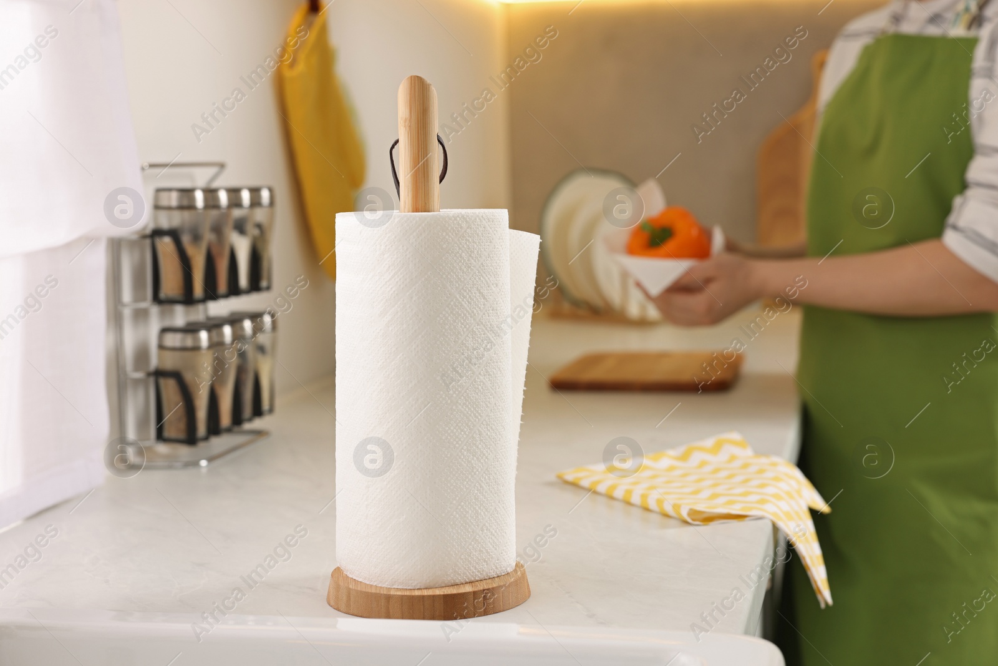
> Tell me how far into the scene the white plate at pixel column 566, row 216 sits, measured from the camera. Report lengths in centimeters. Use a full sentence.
The estimated depth of the white plate at pixel column 566, row 216 from the camera is 250.9 centimeters.
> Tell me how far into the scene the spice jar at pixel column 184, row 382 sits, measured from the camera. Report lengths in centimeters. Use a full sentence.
The estimated depth of the spice jar at pixel column 184, row 382 from the camera is 136.2 centimeters.
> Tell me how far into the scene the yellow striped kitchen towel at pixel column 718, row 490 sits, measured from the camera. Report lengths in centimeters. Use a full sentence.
The estimated depth of the yellow striped kitchen towel at pixel column 718, row 490 from the camera is 124.6 centimeters.
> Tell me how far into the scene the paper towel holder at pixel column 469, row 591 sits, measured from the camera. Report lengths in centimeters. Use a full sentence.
The estimated depth of the paper towel holder at pixel column 469, row 591 from the camera is 99.7 centimeters.
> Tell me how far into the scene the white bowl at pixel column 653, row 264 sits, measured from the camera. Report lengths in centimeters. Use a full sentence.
The estimated depth of the white bowl at pixel column 653, row 264 from the camera is 166.0 centimeters.
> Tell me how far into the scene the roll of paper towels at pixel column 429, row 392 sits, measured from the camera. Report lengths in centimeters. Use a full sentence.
The estimated depth of the roll of paper towels at pixel column 429, row 392 from the camera is 96.3 centimeters.
